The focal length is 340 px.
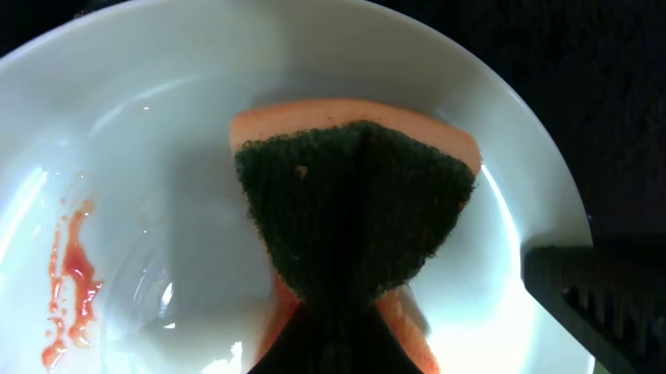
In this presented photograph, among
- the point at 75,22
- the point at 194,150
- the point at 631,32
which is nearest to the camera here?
the point at 75,22

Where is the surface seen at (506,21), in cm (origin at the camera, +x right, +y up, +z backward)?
(5.5, 5.4, -10.9)

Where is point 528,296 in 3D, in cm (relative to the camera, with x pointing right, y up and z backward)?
(6.6, -3.7, -11.4)

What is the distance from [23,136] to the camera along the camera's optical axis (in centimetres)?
8.4

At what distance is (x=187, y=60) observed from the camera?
0.09 metres

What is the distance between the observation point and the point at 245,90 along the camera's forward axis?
0.10 metres

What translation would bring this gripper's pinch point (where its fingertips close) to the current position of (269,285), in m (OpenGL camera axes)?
(-0.020, 0.003, -0.011)

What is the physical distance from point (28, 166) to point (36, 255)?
2.5 centimetres

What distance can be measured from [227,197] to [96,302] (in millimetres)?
48

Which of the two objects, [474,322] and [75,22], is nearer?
[75,22]

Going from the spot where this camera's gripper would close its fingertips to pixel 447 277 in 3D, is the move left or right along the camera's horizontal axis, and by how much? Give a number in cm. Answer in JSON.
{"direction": "right", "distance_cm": 3.9}

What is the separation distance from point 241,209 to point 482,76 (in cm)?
7.8

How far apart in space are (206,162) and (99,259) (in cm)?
4.1

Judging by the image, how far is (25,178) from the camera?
0.09m

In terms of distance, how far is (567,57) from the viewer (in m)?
0.12

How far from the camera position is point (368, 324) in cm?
7.1

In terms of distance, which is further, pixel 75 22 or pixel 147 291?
pixel 147 291

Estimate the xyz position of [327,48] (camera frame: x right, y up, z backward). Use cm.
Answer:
(-0.2, 3.8, -9.1)

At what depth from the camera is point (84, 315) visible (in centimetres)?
9.6

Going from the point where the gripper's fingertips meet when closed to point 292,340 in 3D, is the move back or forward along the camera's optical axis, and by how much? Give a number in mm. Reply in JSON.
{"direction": "back", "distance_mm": 31}

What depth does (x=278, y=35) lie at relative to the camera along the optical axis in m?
0.09

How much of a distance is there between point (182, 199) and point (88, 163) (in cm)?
2.6

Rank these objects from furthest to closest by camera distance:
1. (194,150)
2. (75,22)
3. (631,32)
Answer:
(631,32), (194,150), (75,22)

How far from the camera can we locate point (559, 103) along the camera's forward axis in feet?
0.38

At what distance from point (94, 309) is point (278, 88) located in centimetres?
8.3

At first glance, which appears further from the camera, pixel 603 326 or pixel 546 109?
pixel 546 109

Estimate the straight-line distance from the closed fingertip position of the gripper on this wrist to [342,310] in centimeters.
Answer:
2.1
